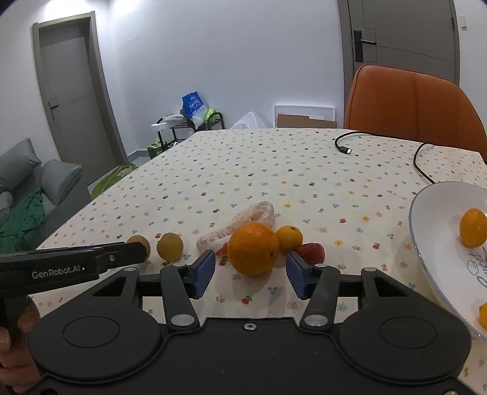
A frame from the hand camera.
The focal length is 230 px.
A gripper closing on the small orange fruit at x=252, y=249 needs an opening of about 4.0 centimeters.
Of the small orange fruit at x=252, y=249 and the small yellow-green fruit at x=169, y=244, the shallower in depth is the small orange fruit.
